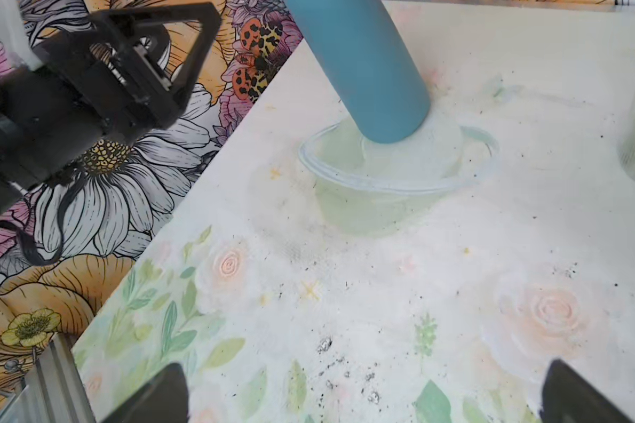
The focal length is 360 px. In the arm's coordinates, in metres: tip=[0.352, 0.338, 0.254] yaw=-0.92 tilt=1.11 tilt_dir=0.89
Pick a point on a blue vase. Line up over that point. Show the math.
Blue vase: at (336, 8)
Going straight down, the gripper lands at: (500, 413)
Gap right in the picture: about -0.058 m
Gap up in the picture: about 0.277 m
Picture right, in the arm's axes = (cos(yaw), sin(yaw)) = (cos(-0.92), sin(-0.92)) = (0.606, -0.796)
Picture up, in the arm's axes = (-sin(yaw), cos(yaw)) = (0.796, 0.606)
Move = gap right * picture right + gap up * picture up = -0.058 * (0.606, -0.796) + 0.277 * (0.796, 0.606) = (0.185, 0.214) m
Target = tip + move = (0.352, 0.338) + (0.185, 0.214) = (0.537, 0.552) m
Distance to move = sqrt(0.185^2 + 0.214^2) = 0.283 m
Lined up before moving (within 0.02 m)? 0.283 >= 0.02, so no
